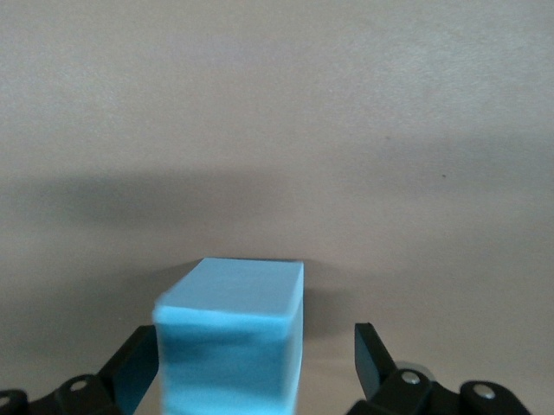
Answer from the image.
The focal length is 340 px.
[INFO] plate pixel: no plate visible
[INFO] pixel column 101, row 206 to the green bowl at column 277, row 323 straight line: no green bowl in view
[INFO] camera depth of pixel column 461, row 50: 0.17m
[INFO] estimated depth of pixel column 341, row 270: 0.20m
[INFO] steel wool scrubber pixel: no steel wool scrubber in this image
